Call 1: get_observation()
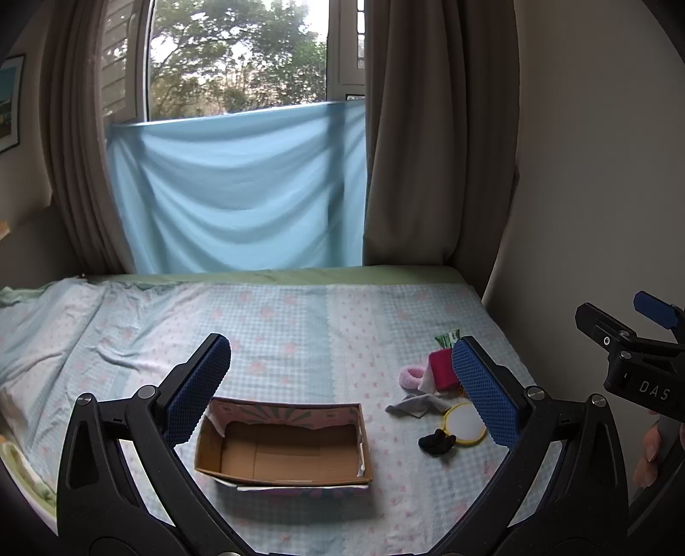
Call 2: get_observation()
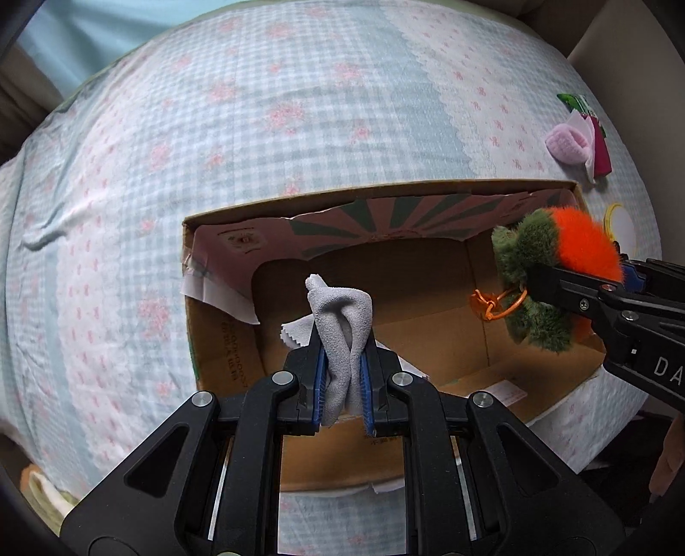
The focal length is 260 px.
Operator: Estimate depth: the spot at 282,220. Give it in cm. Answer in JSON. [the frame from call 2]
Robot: {"answer_cm": 15.2}
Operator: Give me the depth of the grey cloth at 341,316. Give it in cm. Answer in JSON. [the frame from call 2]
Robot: {"answer_cm": 10.0}
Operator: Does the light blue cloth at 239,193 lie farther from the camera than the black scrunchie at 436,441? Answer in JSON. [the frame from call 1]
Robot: {"answer": true}
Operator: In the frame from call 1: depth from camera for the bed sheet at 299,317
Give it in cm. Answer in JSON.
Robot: {"answer_cm": 80.1}
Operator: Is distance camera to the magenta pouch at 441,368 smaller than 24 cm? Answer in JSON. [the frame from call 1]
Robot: {"answer": false}
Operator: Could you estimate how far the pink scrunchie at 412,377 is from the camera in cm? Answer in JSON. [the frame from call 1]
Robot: {"answer_cm": 57.0}
